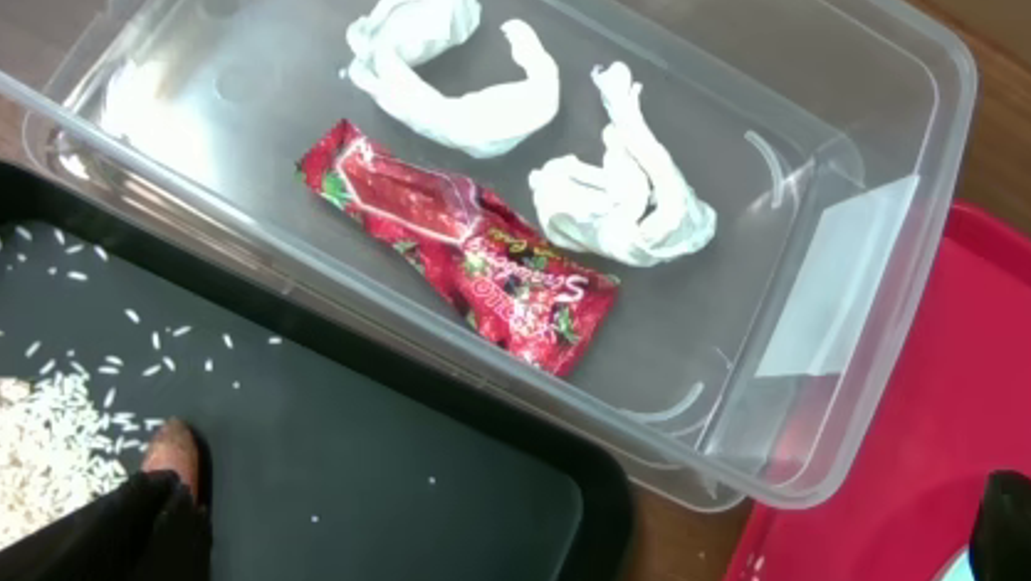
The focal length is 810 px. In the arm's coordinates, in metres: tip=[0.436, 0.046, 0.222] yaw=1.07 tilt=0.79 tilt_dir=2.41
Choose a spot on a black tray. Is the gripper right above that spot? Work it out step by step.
Black tray: pixel (421, 513)
Going straight down, the gripper lands at: (451, 494)
Offset right in the image ≈ -0.011 m
Offset up in the image ≈ -0.006 m
Image right, in the arm's axes = (cos(yaw), sin(yaw)) = (cos(1.07), sin(1.07)) = (0.480, 0.877)
Image up, in the arm's axes = (-sin(yaw), cos(yaw)) = (-0.877, 0.480)
Move = offset right × image right + offset up × image up = -0.011 × (0.480, 0.877) + (-0.006) × (-0.877, 0.480) = (0.000, -0.013) m
New position = tip + move = (0.436, 0.046) + (0.000, -0.013) = (0.436, 0.033) m
Distance to move = √(0.000² + (-0.013)²) = 0.013 m
Lined up (within 0.02 m)? 0.013 < 0.02, so yes
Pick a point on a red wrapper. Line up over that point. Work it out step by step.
Red wrapper: pixel (525, 292)
Going straight down, the gripper lands at: (451, 494)
Offset right in the image ≈ 0.024 m
Offset up in the image ≈ 0.078 m
Image right, in the arm's axes = (cos(yaw), sin(yaw)) = (cos(1.07), sin(1.07)) = (0.480, 0.877)
Image up, in the arm's axes = (-sin(yaw), cos(yaw)) = (-0.877, 0.480)
Move = offset right × image right + offset up × image up = 0.024 × (0.480, 0.877) + 0.078 × (-0.877, 0.480) = (-0.057, 0.058) m
New position = tip + move = (0.436, 0.046) + (-0.057, 0.058) = (0.379, 0.104) m
Distance to move = √((-0.057)² + 0.058²) = 0.081 m
Lined up before moving (within 0.02 m)? 0.081 ≥ 0.02, so no
